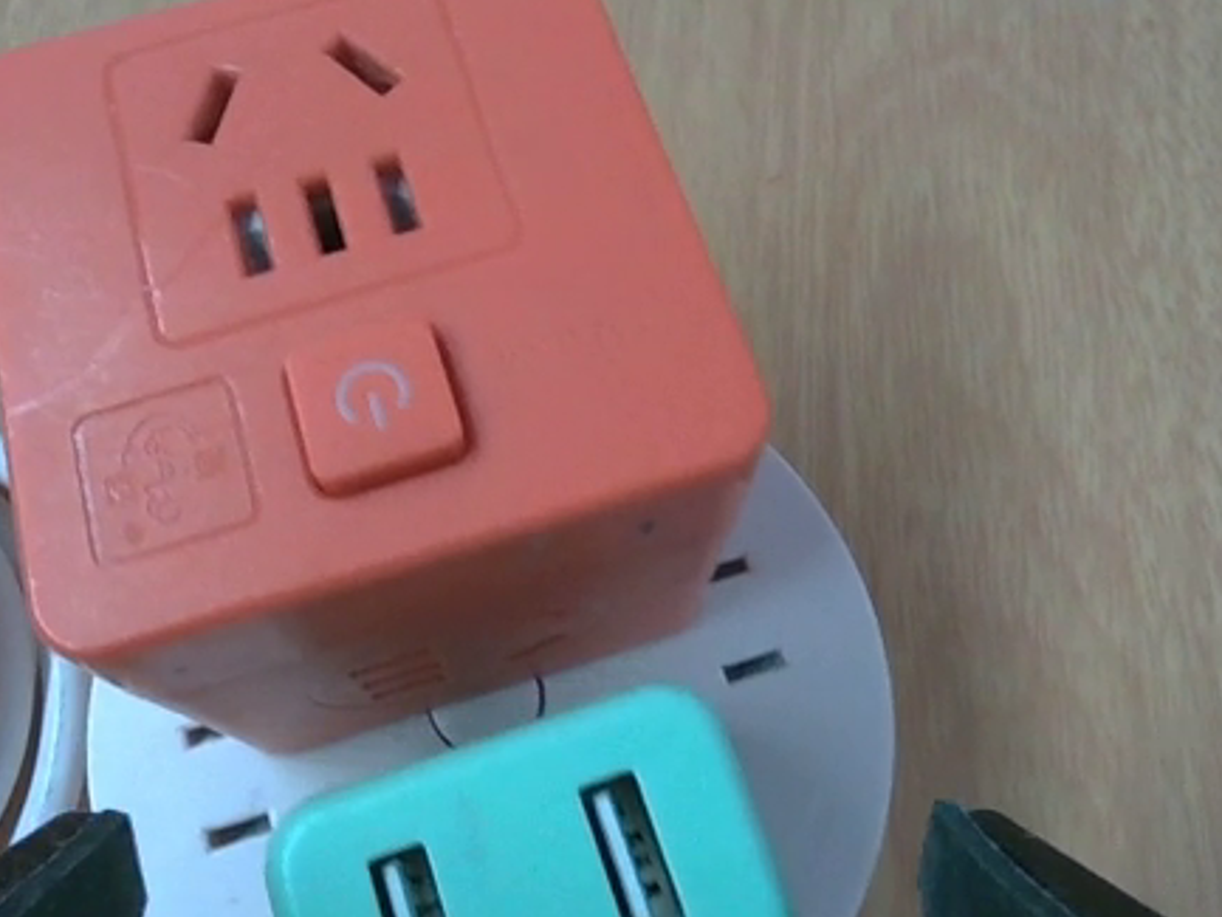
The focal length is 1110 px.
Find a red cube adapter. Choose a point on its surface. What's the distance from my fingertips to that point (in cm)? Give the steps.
Where the fingertips would meet: at (526, 873), depth ≈ 9.5 cm
Red cube adapter: at (388, 402), depth ≈ 8.4 cm
Ahead = object depth - fingertip depth = 8.4 - 9.5 = -1.1 cm
Right of the fingertips ≈ -1.1 cm
Down from the fingertips ≈ -4.0 cm
Distance = √(ahead² + right² + down²) = √((-1.1)² + (-1.1)² + (-4.0)²) = 4.3 cm
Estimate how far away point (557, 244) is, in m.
0.09
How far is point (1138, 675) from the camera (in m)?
0.16
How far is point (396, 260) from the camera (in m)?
0.09
